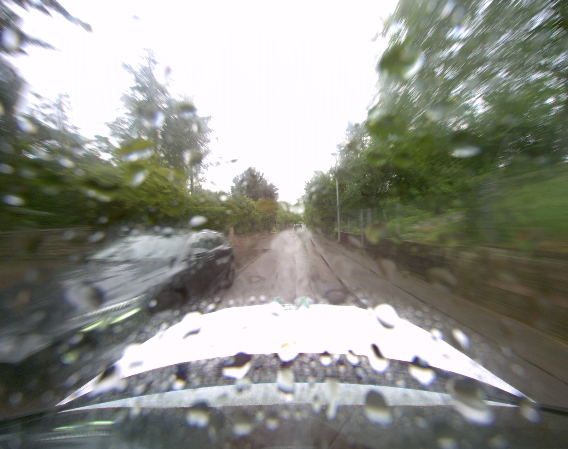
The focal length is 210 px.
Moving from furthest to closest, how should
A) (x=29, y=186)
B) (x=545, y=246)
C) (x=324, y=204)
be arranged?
(x=324, y=204) → (x=29, y=186) → (x=545, y=246)

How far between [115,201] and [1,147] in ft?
17.2

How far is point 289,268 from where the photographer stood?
747 cm

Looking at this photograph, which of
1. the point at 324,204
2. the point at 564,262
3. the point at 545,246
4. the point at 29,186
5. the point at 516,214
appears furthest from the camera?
the point at 324,204

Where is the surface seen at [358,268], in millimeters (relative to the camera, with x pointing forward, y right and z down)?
(6495, 2143, 1363)

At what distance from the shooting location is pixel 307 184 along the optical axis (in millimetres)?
18616

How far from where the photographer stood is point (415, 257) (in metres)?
5.23

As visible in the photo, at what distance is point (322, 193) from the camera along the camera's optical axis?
18.0 metres

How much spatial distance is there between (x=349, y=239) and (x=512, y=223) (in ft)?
28.4

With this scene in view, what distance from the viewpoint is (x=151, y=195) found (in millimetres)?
9166

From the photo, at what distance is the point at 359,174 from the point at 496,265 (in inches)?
578

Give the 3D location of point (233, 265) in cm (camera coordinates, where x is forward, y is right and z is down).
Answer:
(584, -149, 115)

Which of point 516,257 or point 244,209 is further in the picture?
point 244,209

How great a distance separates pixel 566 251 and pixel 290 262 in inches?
286

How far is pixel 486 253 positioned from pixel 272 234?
30.0m

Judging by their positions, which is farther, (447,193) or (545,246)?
(447,193)

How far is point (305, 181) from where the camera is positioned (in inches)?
741

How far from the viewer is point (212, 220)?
469 inches

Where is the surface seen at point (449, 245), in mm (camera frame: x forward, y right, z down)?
(4099, 3111, 428)

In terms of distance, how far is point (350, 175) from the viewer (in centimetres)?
1746

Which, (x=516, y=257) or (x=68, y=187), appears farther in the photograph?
(x=68, y=187)

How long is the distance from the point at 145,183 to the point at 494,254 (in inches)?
441

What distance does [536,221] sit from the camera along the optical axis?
2807 millimetres
